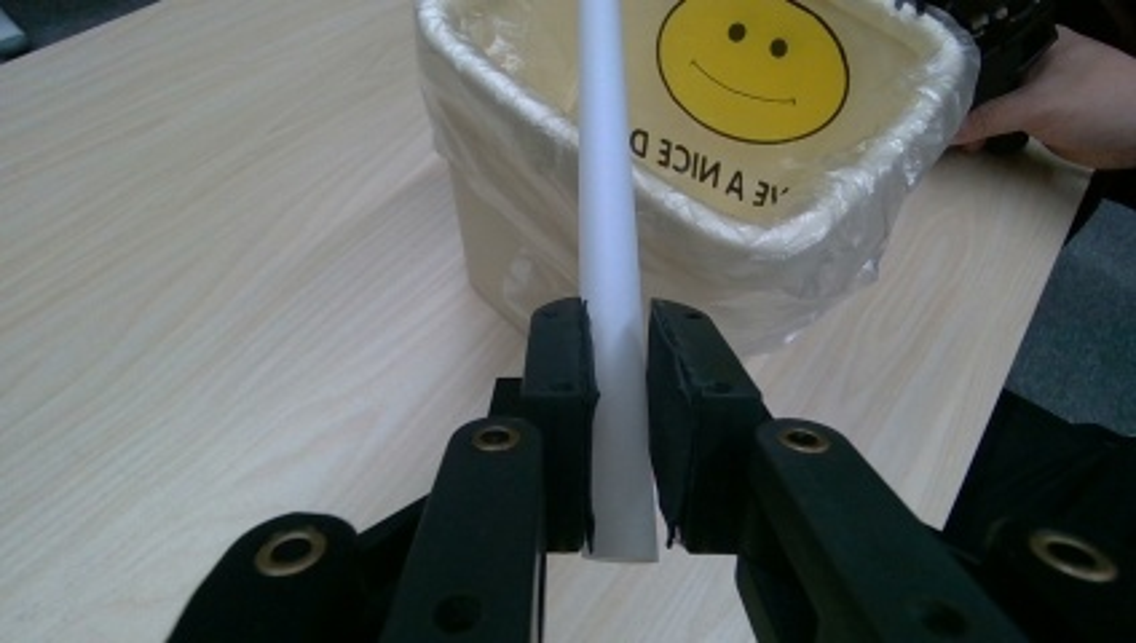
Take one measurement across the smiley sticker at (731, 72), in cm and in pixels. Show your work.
True size: about 8.6 cm
Edges: (660, 72), (847, 72)
Apparent size = 847 - 660 = 187 px
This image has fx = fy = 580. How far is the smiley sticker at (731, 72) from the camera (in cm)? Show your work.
Depth = focal length * true size / apparent size = 580 * 8.6 / 187 = 26.7 cm
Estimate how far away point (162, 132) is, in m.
0.355
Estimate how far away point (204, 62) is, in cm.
39.2
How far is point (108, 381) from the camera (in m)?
0.270
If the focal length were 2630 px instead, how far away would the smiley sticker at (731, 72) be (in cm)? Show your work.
Depth = focal length * true size / apparent size = 2630 * 8.6 / 187 = 121.0 cm
